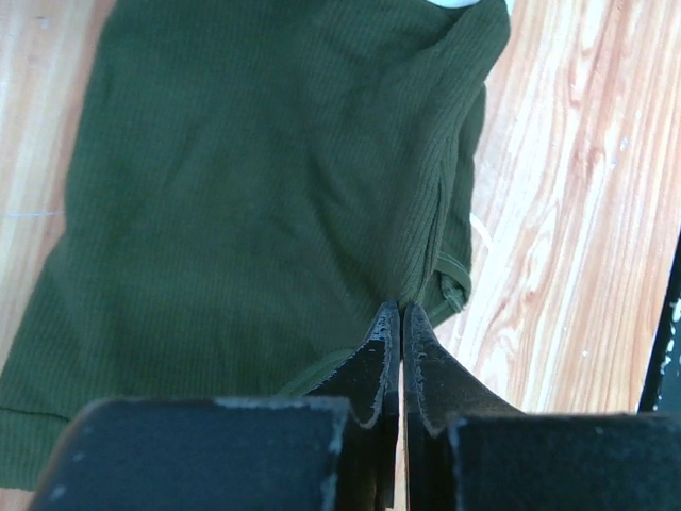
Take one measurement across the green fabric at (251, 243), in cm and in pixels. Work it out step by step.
Physical size ≈ 15.4 cm
Edges: (67, 216), (468, 276)
Apparent size = √((468 − 67)² + (276 − 216)²) = 405 px
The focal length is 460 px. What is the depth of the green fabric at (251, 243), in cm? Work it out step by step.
Distance from the camera = focal length × physical size ÷ apparent size = 460 × 15.4 ÷ 405 = 17.5 cm
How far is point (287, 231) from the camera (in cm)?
18.3
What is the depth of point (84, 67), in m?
0.167
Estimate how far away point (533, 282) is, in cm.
21.4
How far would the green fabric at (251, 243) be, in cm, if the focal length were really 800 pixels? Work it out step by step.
Distance from the camera = focal length × physical size ÷ apparent size = 800 × 15.4 ÷ 405 = 30.4 cm
